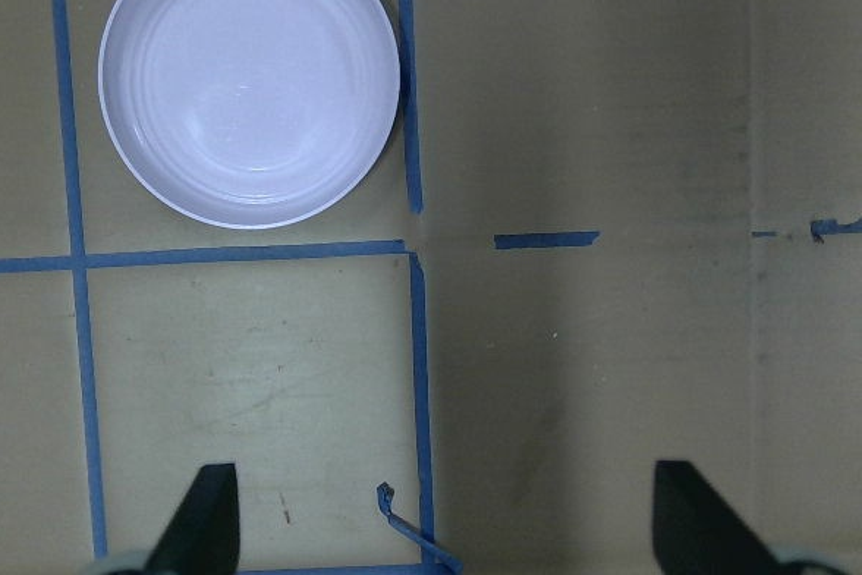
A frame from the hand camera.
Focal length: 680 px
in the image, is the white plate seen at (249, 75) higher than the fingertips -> Yes
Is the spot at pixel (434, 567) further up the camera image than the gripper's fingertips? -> No
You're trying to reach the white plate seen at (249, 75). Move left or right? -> Left
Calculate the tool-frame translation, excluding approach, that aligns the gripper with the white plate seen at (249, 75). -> Left by 0.11 m / up by 0.13 m
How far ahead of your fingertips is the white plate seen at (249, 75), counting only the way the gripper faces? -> 0.32 m
